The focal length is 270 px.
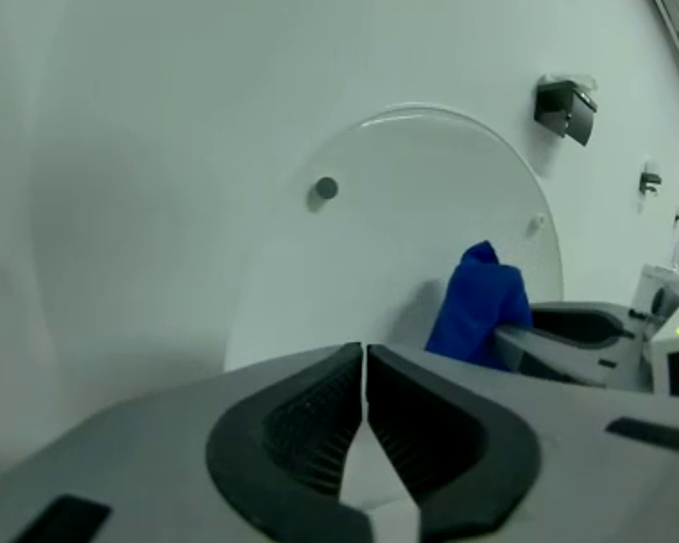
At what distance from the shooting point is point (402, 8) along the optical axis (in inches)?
13.71

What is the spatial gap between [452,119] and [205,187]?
0.37m

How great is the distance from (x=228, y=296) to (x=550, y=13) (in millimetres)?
1131

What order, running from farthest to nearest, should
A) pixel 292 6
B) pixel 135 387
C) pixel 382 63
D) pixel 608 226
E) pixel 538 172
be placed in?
1. pixel 608 226
2. pixel 538 172
3. pixel 135 387
4. pixel 382 63
5. pixel 292 6

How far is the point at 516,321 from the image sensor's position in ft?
0.59

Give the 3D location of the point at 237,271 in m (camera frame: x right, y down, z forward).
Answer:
(-0.176, 0.004, 0.461)

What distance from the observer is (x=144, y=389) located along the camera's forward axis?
493 millimetres

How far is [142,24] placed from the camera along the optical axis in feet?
0.84

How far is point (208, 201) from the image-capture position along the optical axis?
1.326 feet

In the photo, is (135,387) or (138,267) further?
(135,387)

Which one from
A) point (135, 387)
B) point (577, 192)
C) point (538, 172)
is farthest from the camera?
point (577, 192)

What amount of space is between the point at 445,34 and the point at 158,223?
651mm

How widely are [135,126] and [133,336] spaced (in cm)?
36.6

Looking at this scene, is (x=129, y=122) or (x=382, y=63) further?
(x=382, y=63)

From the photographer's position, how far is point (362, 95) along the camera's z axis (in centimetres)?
40.3

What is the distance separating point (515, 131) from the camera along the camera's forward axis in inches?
20.63

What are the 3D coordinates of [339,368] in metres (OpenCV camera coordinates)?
(0.000, 0.034, 0.096)

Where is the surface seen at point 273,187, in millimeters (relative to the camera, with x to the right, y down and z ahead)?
(-111, -136, 424)

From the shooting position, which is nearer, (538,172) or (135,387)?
(135,387)

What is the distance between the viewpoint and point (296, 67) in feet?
1.17

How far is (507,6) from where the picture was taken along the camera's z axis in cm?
38.8

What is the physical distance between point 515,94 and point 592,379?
681mm

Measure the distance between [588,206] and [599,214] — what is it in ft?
0.41
